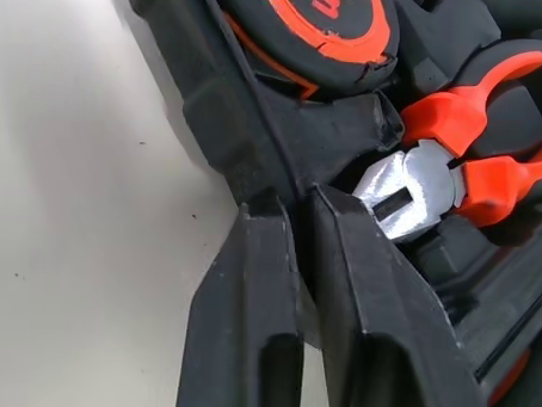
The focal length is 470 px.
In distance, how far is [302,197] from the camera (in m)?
0.10

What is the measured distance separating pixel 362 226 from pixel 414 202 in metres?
0.04

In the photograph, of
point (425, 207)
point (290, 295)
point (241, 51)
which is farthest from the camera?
point (425, 207)

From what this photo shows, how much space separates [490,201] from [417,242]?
0.03m

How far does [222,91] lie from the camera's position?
0.330 feet

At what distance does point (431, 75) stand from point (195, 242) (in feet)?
0.27

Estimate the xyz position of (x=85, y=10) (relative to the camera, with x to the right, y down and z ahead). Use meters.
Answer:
(-0.050, -0.053, 0.123)

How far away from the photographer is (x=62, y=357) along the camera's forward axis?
0.330 feet

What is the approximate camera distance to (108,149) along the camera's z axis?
4.56 inches

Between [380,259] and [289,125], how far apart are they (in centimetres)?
4.6

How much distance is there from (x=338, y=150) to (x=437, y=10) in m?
0.07

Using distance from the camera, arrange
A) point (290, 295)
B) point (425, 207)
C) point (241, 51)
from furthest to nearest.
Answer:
point (425, 207) > point (241, 51) > point (290, 295)

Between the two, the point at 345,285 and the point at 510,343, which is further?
the point at 510,343

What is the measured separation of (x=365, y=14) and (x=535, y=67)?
0.235ft

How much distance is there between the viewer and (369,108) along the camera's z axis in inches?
4.84

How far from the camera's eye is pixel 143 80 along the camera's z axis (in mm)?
125

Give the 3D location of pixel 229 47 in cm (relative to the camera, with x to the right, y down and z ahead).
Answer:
(-0.9, -3.3, 9.8)

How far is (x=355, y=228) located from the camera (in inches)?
3.08

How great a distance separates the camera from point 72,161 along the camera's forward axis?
4.38 inches

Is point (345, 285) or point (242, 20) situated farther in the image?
point (242, 20)

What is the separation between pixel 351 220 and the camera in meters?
0.08

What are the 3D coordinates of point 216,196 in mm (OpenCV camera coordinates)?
(-15, -2, 128)

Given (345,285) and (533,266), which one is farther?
(533,266)
